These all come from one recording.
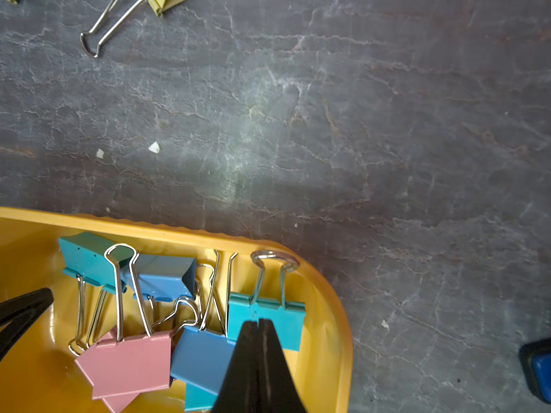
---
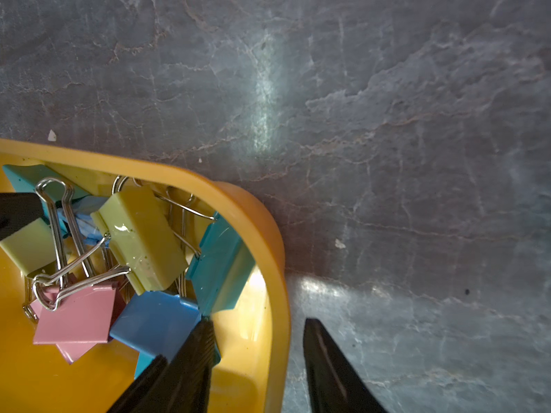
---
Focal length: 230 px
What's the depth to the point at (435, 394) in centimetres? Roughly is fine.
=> Approximately 14 cm
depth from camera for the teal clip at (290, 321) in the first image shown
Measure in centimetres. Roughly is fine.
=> Approximately 16 cm
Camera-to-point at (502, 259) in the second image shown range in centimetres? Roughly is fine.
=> Approximately 12 cm
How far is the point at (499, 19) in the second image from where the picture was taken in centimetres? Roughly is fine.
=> Approximately 11 cm
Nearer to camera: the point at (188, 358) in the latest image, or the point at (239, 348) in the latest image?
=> The point at (188, 358) in the latest image
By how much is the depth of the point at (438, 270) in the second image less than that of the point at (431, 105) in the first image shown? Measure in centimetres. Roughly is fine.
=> 5 cm
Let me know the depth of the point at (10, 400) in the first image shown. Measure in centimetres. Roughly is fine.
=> Approximately 16 cm
